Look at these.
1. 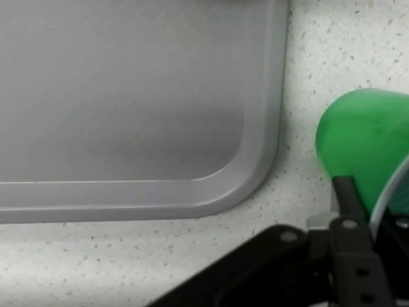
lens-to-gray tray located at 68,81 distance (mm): 260
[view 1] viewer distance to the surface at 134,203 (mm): 288
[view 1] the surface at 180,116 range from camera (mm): 268
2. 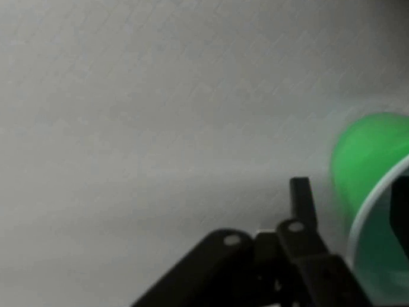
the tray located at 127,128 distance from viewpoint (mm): 253
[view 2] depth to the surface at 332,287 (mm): 88
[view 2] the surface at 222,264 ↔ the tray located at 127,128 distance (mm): 157
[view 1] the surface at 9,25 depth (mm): 248
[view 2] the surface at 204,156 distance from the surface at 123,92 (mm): 56
